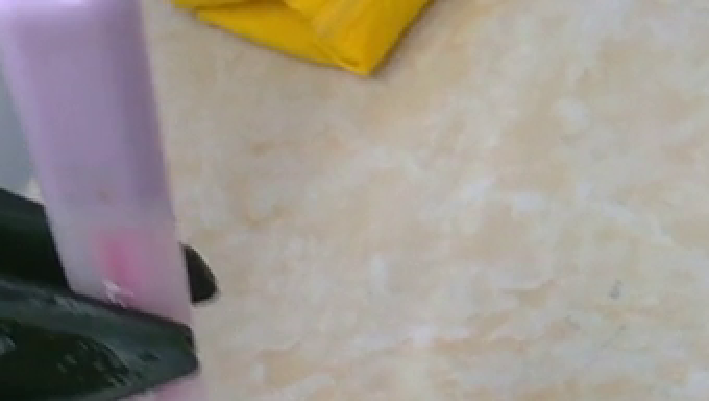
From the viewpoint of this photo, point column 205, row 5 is 27.2 in away.
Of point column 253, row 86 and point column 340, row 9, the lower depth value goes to point column 340, row 9.
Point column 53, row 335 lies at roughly 6.5 in from the camera.
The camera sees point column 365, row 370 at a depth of 19.3 in.
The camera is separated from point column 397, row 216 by 21.1 in.
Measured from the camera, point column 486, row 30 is 22.8 in away.
